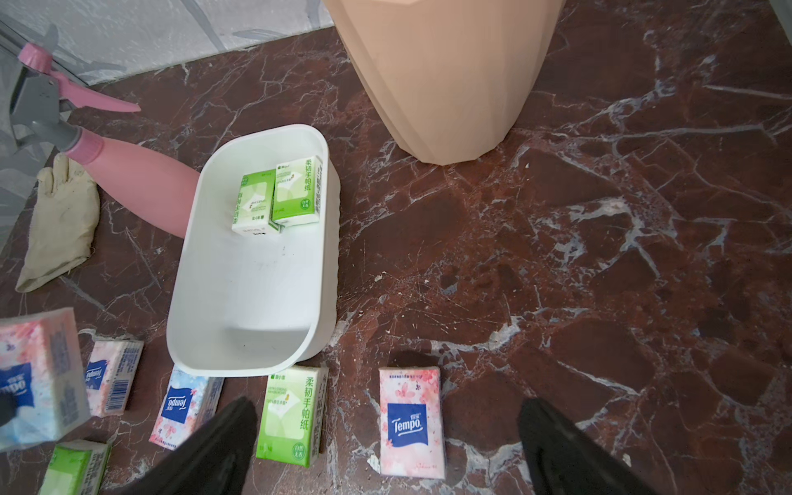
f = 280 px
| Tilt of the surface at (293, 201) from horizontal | 4° |
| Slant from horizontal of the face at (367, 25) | 86° |
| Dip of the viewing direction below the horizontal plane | 67° |
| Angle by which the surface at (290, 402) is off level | 1° |
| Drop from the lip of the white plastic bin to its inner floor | 6 cm |
